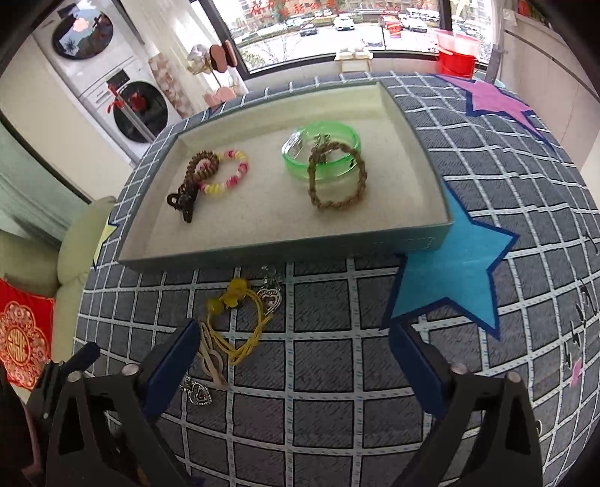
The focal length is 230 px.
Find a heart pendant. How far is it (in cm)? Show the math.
Position in the image: (269, 296)
Opposite edges: (267, 288), (275, 309)
Apparent size = √((275 - 267)² + (309 - 288)²) = 22 px
True size ≈ 1.6 cm
Distance from the camera = focal length × true size / apparent size = 230 × 1.6 / 22 = 16.7 cm
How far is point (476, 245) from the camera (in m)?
0.13
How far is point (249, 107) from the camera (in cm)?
24.8
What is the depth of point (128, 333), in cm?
18.6
